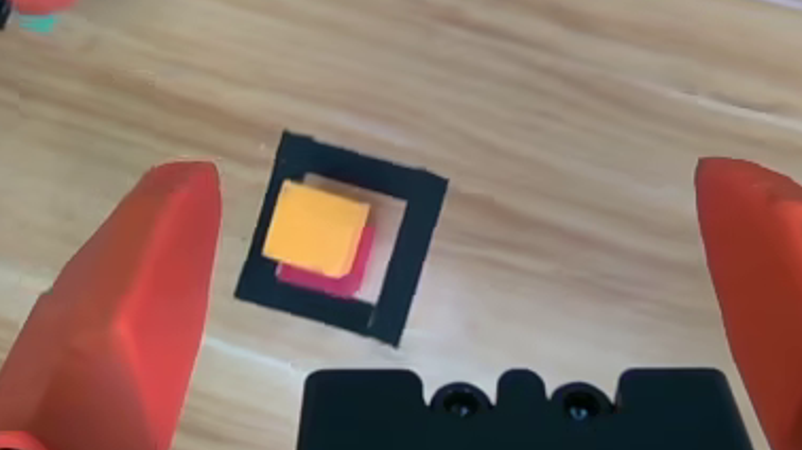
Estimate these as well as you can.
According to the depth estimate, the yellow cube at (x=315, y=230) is 409 mm from the camera.
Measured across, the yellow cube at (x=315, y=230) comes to 44 mm.
